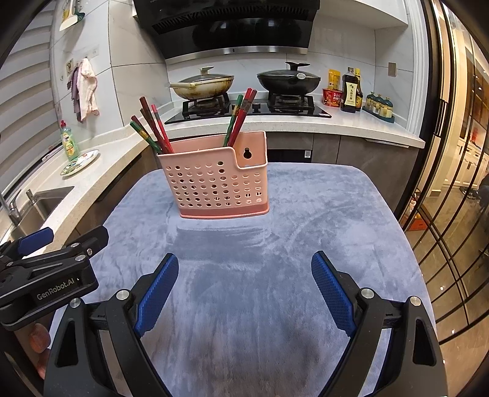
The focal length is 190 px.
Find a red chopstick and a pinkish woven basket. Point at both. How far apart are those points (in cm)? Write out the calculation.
Red chopstick: pixel (168, 145), depth ≈ 29.3 cm
Pinkish woven basket: pixel (213, 181), depth ≈ 31.6 cm
Difference in the image plane ≈ 9.7 cm
Depth difference = 31.6 - 29.3 = 2.3 cm
Straight-line distance = √(difference in the image plane² + depth difference²) = √(9.7² + 2.3²) = 10.0 cm
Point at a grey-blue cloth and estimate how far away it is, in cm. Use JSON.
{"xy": [245, 323], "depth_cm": 21.1}
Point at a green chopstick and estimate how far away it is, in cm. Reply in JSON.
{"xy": [134, 126], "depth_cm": 23.3}
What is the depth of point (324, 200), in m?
0.382
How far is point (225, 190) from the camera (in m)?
0.331
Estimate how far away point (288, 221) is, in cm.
34.5
